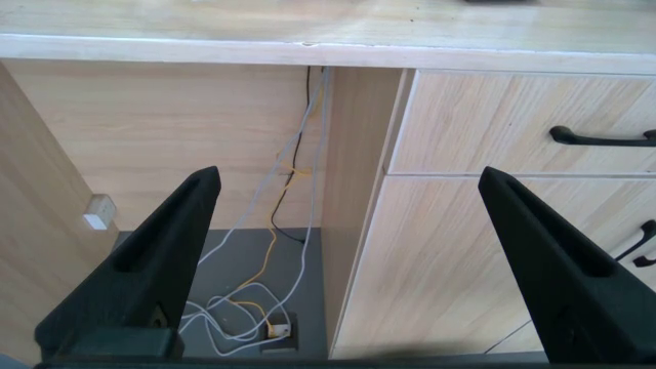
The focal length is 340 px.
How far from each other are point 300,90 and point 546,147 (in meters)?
0.64

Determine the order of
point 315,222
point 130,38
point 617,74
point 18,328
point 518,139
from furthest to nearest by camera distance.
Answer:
point 315,222
point 18,328
point 518,139
point 617,74
point 130,38

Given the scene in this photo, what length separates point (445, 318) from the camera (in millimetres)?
749

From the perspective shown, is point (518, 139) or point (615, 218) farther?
point (615, 218)

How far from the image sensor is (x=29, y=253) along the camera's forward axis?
0.84 metres

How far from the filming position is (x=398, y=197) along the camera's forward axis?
399mm

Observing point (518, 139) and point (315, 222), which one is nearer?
point (518, 139)

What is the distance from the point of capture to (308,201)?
1.20m

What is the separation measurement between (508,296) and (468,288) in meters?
0.11

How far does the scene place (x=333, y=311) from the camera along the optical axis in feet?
2.75

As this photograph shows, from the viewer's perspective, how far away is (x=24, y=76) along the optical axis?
31.58 inches

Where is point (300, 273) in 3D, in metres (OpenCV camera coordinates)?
(-0.102, 0.288, 1.209)

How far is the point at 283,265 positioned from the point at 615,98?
1069mm

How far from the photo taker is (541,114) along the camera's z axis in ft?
1.04

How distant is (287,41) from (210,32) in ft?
0.19

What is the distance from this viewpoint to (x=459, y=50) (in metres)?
0.27

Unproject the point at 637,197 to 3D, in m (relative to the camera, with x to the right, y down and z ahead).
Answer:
(0.401, 0.005, 0.440)

